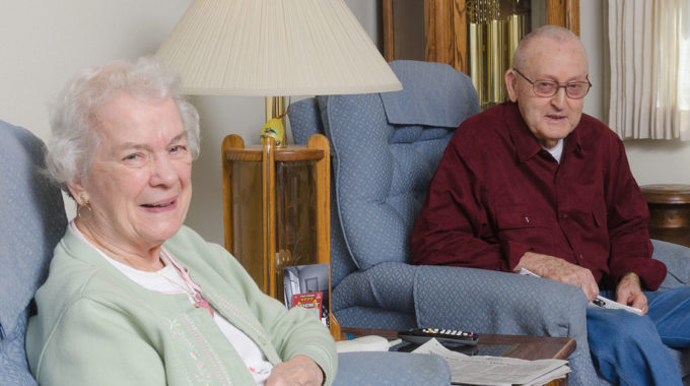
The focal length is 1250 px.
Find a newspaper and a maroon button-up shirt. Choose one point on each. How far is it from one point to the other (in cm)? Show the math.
Newspaper: at (597, 300), depth ≈ 255.2 cm
Maroon button-up shirt: at (536, 202), depth ≈ 275.5 cm
Offset across the image ≈ 21.8 cm
Depth offset = 275.5 - 255.2 = 20.3 cm
Straight-line distance = sqrt(offset across the image^2 + depth offset^2) = sqrt(21.8^2 + 20.3^2) = 29.8 cm
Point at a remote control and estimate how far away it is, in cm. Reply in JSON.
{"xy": [438, 336], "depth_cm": 230.4}
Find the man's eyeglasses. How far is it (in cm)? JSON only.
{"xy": [555, 85], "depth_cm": 276.3}
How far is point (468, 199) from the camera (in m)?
2.730
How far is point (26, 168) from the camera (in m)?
1.838
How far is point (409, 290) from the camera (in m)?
2.583
